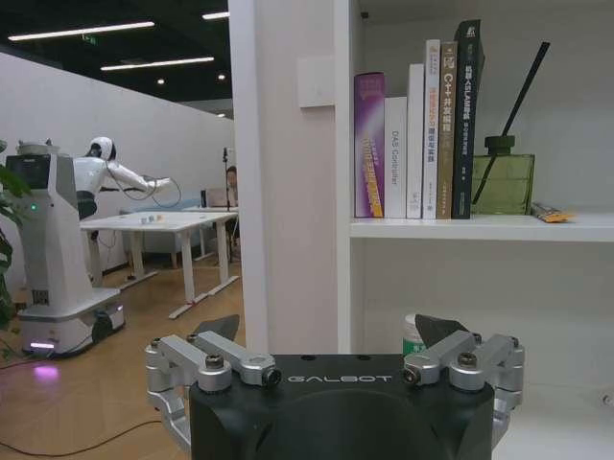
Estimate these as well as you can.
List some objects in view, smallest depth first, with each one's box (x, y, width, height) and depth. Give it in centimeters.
black book: [452, 20, 32, 198]; 48.8 cm
brown book: [437, 42, 20, 176]; 49.5 cm
white book: [422, 39, 18, 180]; 50.6 cm
white book: [407, 63, 17, 155]; 51.0 cm
white book: [384, 97, 23, 121]; 52.3 cm
purple box: [354, 73, 32, 145]; 52.7 cm
green glass bottle: [471, 136, 63, 79]; 56.1 cm
white box: [296, 56, 39, 51]; 72.2 cm
green plant: [0, 140, 30, 190]; 189.9 cm
white humanoid robot: [6, 137, 164, 218]; 228.7 cm
white table: [81, 212, 157, 107]; 319.7 cm

